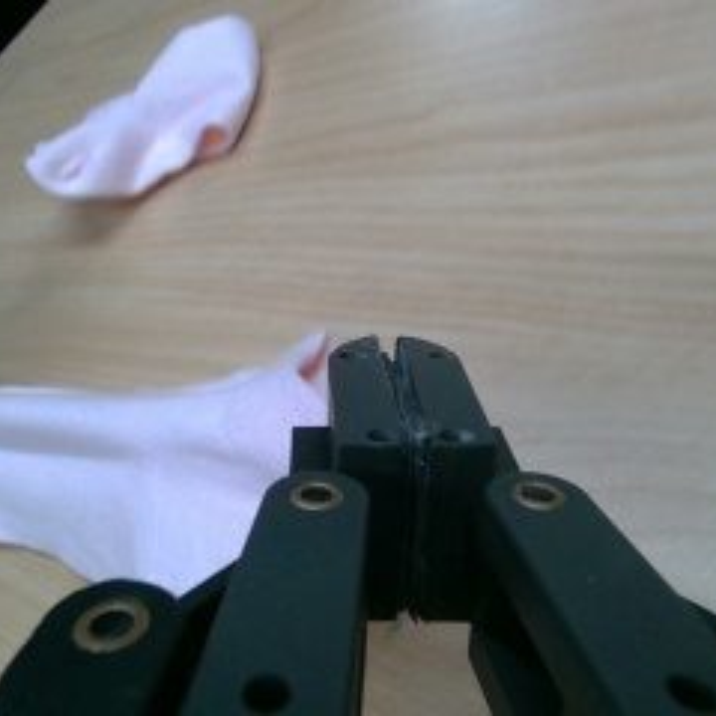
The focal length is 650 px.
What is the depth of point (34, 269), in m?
0.288
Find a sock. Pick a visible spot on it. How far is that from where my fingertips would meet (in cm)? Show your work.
Where the fingertips would meet: pixel (387, 395), depth ≈ 11.2 cm
Sock: pixel (171, 123), depth ≈ 28.0 cm
Forward = object depth − fingertip depth = 28.0 − 11.2 = 16.8 cm
Right of the fingertips ≈ -8.0 cm
Down from the fingertips ≈ -10.8 cm
Total distance = √(forward² + right² + down²) = √(16.8² + (-8.0)² + (-10.8)²) = 21.5 cm
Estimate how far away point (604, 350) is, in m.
0.137
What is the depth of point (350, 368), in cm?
10.0
